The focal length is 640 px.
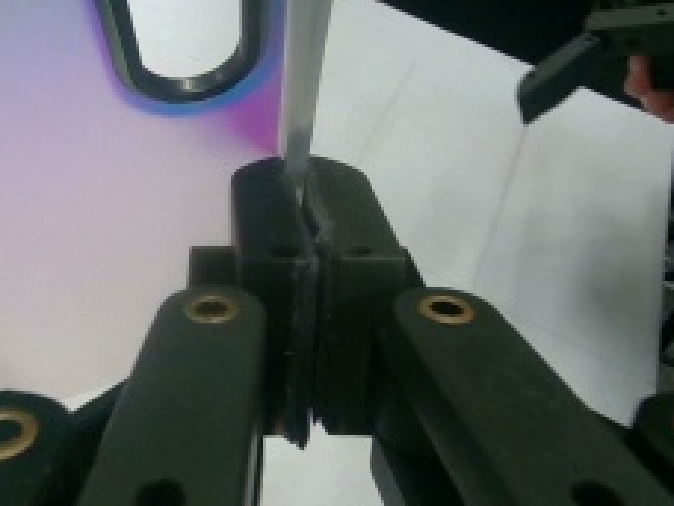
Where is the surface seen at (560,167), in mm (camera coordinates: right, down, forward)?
(151, -59, 468)

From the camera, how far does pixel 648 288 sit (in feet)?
1.38

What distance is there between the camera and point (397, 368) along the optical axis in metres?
0.08

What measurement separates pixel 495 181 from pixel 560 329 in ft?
0.36

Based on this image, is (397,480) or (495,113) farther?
(495,113)

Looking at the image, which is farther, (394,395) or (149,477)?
(394,395)

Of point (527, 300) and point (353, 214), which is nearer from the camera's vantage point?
point (353, 214)

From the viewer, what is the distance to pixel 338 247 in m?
0.09

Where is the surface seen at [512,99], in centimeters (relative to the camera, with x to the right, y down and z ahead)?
(12.9, -11.4, 50.4)

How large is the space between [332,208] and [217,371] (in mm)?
41

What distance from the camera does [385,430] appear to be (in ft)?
0.29

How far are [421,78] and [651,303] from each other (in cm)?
21.7

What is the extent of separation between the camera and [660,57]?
0.30 metres

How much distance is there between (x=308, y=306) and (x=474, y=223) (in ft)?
1.09

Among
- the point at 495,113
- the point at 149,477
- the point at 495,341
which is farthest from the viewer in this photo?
the point at 495,113

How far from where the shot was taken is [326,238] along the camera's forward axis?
0.09 m

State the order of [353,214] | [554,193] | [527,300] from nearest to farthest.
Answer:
[353,214]
[527,300]
[554,193]

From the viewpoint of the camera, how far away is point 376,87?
1.534 ft

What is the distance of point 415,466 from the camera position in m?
0.08

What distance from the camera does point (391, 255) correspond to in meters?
0.09

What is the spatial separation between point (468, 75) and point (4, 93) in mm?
443

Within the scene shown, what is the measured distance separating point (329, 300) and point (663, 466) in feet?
0.14

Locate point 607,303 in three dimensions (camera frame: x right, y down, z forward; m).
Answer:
(0.157, 0.030, 0.402)
